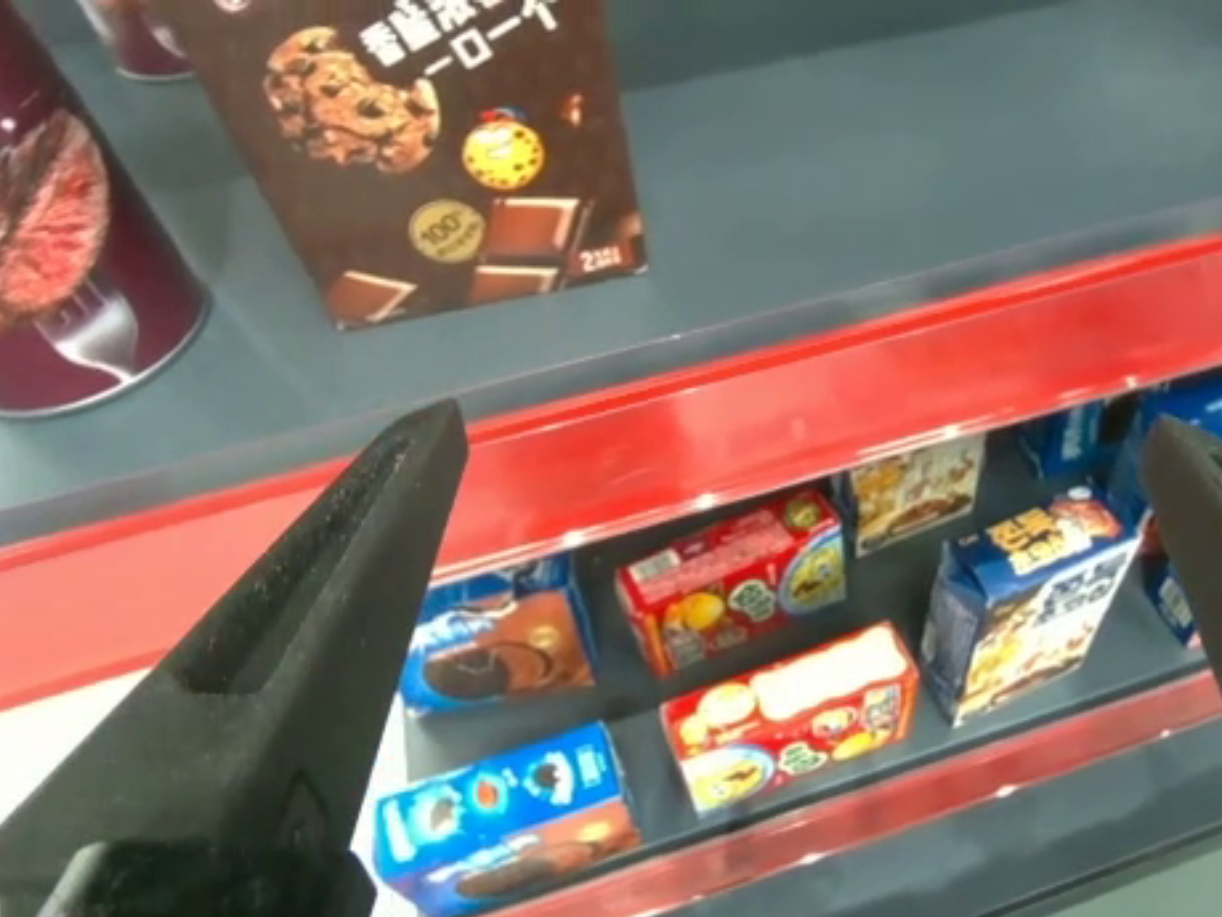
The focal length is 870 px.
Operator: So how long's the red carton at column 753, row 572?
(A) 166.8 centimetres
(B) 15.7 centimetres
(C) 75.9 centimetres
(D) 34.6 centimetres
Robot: (B)
